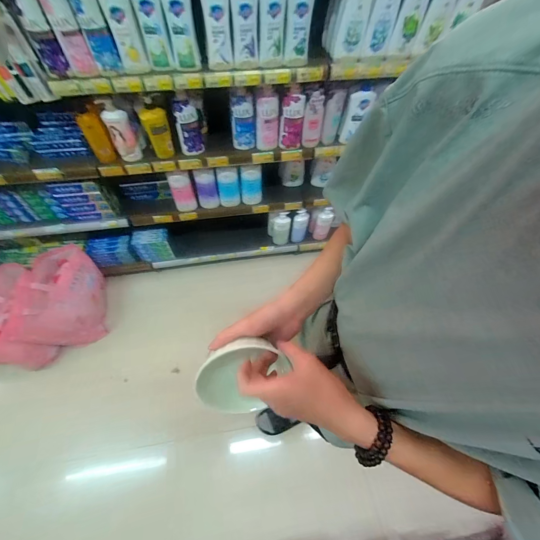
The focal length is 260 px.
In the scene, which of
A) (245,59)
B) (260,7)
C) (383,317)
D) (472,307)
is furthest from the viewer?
(245,59)

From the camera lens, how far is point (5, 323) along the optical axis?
115.4 cm

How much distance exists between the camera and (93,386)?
129.2 centimetres

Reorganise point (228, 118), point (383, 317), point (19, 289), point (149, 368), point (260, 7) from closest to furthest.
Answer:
point (383, 317)
point (260, 7)
point (228, 118)
point (19, 289)
point (149, 368)

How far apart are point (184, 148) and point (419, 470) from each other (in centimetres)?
118.1

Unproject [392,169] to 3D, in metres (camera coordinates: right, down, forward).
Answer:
(0.121, -0.100, 0.265)

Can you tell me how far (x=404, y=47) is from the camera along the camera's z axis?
0.89m

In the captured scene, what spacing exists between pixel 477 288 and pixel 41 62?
1223 millimetres

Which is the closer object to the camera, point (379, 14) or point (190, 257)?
point (379, 14)

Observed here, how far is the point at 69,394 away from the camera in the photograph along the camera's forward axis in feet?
4.06

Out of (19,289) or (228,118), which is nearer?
(228,118)

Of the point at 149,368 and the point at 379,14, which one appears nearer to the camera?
the point at 379,14

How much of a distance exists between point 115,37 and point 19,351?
1.35 metres

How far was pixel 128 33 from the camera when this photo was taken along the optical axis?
2.419 ft

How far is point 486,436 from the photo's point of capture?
0.731 feet

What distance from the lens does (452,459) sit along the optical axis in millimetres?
294

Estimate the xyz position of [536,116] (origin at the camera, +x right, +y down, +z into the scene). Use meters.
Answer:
(0.157, -0.091, 0.159)

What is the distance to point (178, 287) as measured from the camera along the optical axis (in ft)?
5.46

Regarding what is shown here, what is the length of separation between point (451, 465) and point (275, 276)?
1.50 m

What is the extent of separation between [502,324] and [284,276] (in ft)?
5.24

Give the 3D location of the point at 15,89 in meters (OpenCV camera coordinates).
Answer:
(-0.832, -0.590, 0.838)

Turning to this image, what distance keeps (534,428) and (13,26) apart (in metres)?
1.29

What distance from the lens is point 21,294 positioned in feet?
3.81
